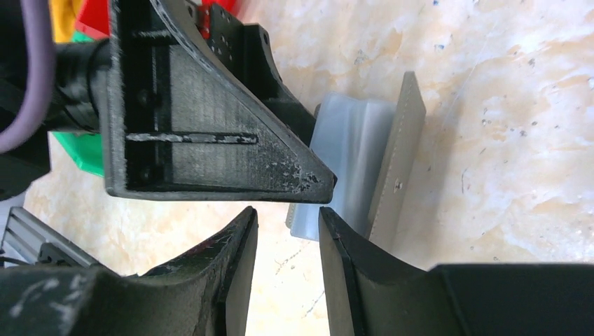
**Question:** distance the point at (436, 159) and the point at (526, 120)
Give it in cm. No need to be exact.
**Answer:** Roughly 5 cm.

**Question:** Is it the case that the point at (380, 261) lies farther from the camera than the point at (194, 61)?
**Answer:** No.

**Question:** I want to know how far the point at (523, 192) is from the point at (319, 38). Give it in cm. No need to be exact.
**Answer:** Roughly 19 cm.

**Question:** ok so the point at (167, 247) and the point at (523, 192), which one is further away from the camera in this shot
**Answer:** The point at (167, 247).

